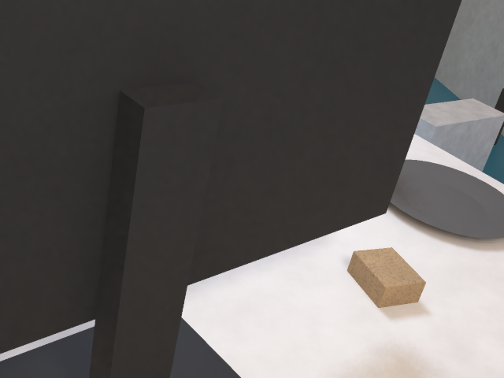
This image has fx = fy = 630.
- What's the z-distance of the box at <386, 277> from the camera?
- Approx. 69.6cm.
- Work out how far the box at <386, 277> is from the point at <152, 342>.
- Approx. 33.4cm.
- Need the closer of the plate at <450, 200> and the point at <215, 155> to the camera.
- The point at <215, 155>.
